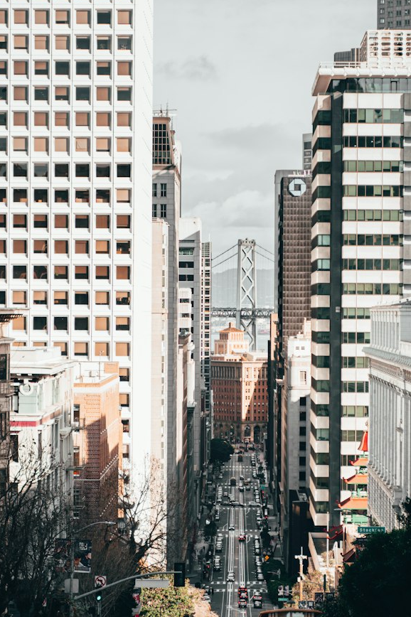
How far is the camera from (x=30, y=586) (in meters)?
60.1

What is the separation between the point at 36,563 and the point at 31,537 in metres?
2.20

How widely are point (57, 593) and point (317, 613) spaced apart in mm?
30319

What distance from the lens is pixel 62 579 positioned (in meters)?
73.8

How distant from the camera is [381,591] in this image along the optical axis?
61.8m

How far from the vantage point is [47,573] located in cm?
6246

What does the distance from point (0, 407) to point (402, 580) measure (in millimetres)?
31013

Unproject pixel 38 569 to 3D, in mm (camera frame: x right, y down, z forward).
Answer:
(-6960, 10882, 59379)

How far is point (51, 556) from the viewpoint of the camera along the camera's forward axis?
217 ft

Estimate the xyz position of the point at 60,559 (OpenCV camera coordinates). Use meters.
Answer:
(-7.41, 12.85, 72.86)

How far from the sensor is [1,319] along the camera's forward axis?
7564 centimetres

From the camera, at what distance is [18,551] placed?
5484 centimetres

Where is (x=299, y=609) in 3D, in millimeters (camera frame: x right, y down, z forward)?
(2819, 9085, 42708)

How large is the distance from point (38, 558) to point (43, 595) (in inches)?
73.0

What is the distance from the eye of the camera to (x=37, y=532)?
6188 centimetres

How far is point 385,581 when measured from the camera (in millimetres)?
58416
